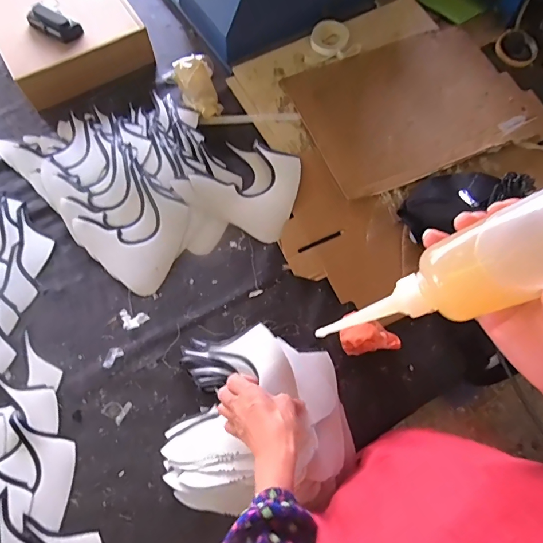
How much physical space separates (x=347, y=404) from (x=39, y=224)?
0.618 metres

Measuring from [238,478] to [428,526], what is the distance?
282 millimetres

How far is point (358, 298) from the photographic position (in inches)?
26.27

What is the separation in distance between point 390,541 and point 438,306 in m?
0.186

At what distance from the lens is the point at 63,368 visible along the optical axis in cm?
63.2

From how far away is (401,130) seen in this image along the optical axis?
0.753m

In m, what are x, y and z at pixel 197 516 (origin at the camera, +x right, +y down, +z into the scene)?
(-0.103, 0.340, 0.551)

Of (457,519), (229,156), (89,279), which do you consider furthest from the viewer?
(229,156)

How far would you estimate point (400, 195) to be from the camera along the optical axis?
732 mm

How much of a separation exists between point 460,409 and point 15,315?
4.383 feet

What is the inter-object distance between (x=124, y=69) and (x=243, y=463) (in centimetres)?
79.9

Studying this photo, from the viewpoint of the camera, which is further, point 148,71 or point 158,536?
point 148,71

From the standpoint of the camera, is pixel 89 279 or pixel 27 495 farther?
pixel 89 279

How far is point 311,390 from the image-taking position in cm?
55.6

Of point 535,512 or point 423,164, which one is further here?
point 423,164

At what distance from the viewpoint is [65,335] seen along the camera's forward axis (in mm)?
649

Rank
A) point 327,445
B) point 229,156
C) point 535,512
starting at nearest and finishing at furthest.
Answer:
point 535,512 → point 327,445 → point 229,156

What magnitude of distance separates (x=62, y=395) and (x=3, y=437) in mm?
95

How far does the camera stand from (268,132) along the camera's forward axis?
0.786m

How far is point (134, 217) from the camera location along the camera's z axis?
0.700 metres

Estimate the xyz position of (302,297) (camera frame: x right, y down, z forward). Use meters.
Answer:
(0.052, 0.044, 0.666)

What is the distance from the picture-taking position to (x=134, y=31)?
0.807m

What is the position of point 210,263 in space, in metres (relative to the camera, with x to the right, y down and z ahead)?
(-0.106, -0.013, 0.691)
